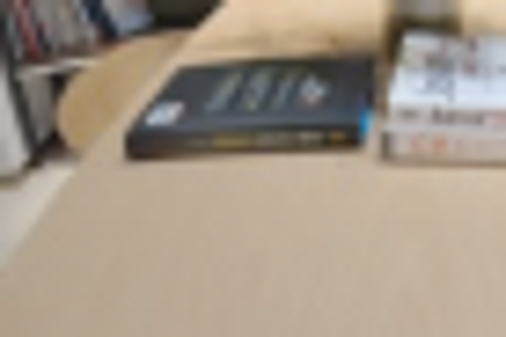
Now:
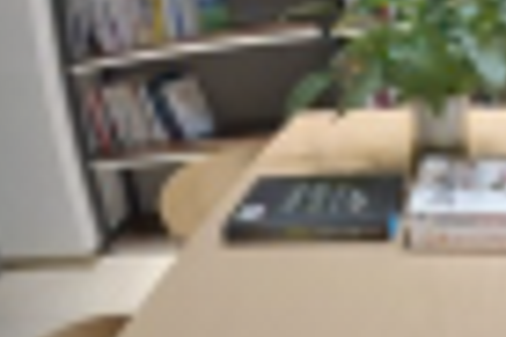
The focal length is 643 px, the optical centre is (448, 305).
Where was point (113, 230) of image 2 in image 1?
[41, 143]
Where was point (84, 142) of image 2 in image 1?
[9, 49]
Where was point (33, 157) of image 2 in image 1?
out of view
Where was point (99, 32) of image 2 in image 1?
out of view
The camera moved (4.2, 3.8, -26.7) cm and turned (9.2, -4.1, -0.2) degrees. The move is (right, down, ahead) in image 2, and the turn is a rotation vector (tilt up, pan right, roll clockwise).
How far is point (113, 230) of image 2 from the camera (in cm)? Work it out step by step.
Same point in image 1: (41, 143)
Lens distortion: too large to triangulate
Depth ≈ 264.0 cm
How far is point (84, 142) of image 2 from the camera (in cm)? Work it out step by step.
Same point in image 1: (9, 49)
Lens distortion: too large to triangulate
Depth ≈ 229.0 cm
